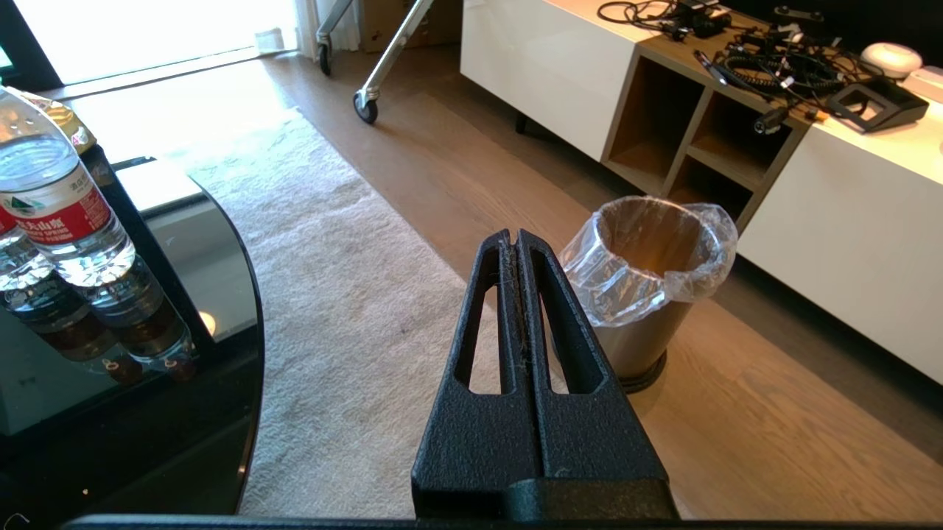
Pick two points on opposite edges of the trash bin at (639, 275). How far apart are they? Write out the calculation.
True size ≈ 21.1 cm
Opposite edges: (577, 233), (689, 309)
Size in pixels = √((689 - 577)² + (309 - 233)²) = 135 px
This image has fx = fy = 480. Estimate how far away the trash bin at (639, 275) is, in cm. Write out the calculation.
Depth = focal length · true size / size in pixels = 480 · 21.1 / 135 = 75.0 cm
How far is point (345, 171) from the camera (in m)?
1.319
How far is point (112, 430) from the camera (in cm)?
36.6
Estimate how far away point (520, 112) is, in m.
1.499
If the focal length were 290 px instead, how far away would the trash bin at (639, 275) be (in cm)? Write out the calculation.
Depth = focal length · true size / size in pixels = 290 · 21.1 / 135 = 45.3 cm
